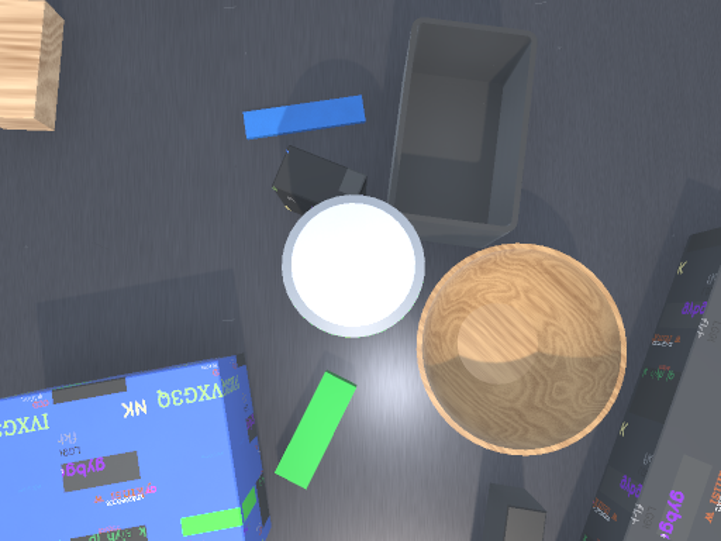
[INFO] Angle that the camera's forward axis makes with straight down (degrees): 5
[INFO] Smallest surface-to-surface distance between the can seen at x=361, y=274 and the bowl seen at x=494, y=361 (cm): 1.1
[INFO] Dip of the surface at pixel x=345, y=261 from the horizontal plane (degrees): 0
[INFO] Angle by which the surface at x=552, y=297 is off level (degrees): 56
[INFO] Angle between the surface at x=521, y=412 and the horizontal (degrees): 55
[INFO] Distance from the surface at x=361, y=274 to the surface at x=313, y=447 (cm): 15.1
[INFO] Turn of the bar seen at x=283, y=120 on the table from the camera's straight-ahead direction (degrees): 82
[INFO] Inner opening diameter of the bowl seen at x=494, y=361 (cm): 10.0
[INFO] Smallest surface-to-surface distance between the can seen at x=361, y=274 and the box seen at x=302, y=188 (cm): 0.5
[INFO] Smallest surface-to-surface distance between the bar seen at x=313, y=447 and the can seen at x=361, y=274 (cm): 2.6
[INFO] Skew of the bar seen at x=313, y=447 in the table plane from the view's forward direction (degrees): 27
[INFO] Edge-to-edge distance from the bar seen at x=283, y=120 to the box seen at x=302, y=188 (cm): 2.7
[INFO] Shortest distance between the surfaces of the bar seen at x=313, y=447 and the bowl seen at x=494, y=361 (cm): 4.3
